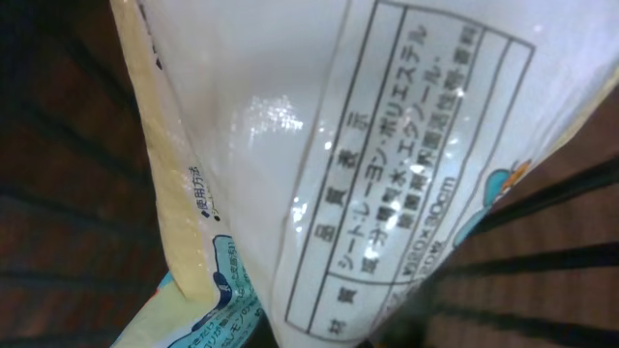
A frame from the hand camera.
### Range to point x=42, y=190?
about 16.1 cm

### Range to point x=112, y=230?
about 21.4 cm

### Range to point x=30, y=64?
about 14.0 cm

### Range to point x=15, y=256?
about 15.8 cm

